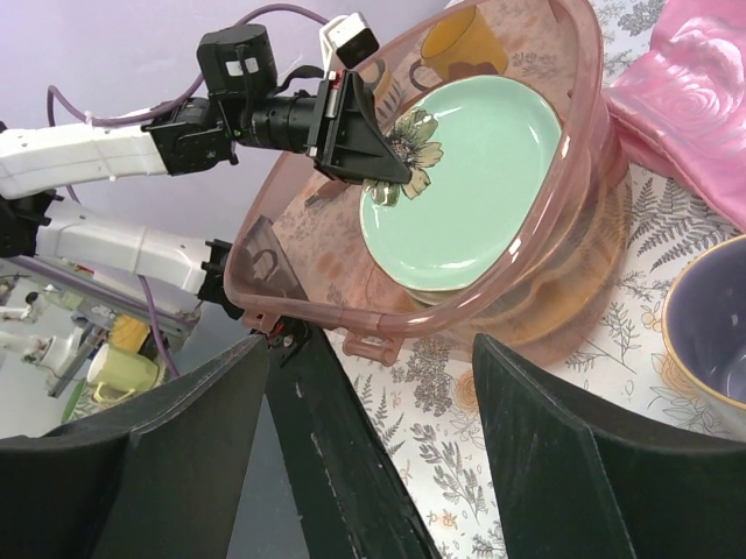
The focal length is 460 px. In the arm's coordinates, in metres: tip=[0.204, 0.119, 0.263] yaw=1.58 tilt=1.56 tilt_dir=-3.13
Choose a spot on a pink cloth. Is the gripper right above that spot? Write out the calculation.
Pink cloth: at (677, 107)
Where the gripper would land: (628, 498)
Error right in the image ≈ 0.146 m
Error up in the image ≈ 0.285 m
Image right, in the arm's axes = (cos(yaw), sin(yaw)) = (cos(1.58), sin(1.58)) = (-0.009, 1.000)
Image up, in the arm's axes = (-sin(yaw), cos(yaw)) = (-1.000, -0.009)
Move = error right * image right + error up * image up = 0.146 * (-0.009, 1.000) + 0.285 * (-1.000, -0.009) = (-0.286, 0.143) m
New position = tip + move = (0.204, 0.119) + (-0.286, 0.143) = (-0.082, 0.262) m
Distance to move = sqrt((-0.286)^2 + 0.143^2) = 0.320 m
Lined up (within 0.02 m)? 0.320 >= 0.02, so no
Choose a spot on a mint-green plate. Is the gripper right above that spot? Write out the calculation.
Mint-green plate: at (478, 140)
Where the gripper would land: (628, 498)
Error right in the image ≈ 0.002 m
Error up in the image ≈ 0.276 m
Image right, in the arm's axes = (cos(yaw), sin(yaw)) = (cos(1.58), sin(1.58)) = (-0.009, 1.000)
Image up, in the arm's axes = (-sin(yaw), cos(yaw)) = (-1.000, -0.009)
Move = error right * image right + error up * image up = 0.002 * (-0.009, 1.000) + 0.276 * (-1.000, -0.009) = (-0.276, 0.000) m
New position = tip + move = (0.204, 0.119) + (-0.276, 0.000) = (-0.072, 0.119) m
Distance to move = sqrt((-0.276)^2 + 0.000^2) = 0.276 m
Lined up (within 0.02 m)? 0.276 >= 0.02, so no
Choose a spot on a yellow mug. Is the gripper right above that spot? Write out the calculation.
Yellow mug: at (462, 47)
Where the gripper would land: (628, 498)
Error right in the image ≈ 0.017 m (as if seen from straight overhead; perspective puts the point's pixel left of the landing spot)
Error up in the image ≈ 0.409 m
Image right, in the arm's axes = (cos(yaw), sin(yaw)) = (cos(1.58), sin(1.58)) = (-0.009, 1.000)
Image up, in the arm's axes = (-sin(yaw), cos(yaw)) = (-1.000, -0.009)
Move = error right * image right + error up * image up = 0.017 * (-0.009, 1.000) + 0.409 * (-1.000, -0.009) = (-0.409, 0.013) m
New position = tip + move = (0.204, 0.119) + (-0.409, 0.013) = (-0.205, 0.132) m
Distance to move = sqrt((-0.409)^2 + 0.013^2) = 0.409 m
Lined up (within 0.02 m)? 0.409 >= 0.02, so no
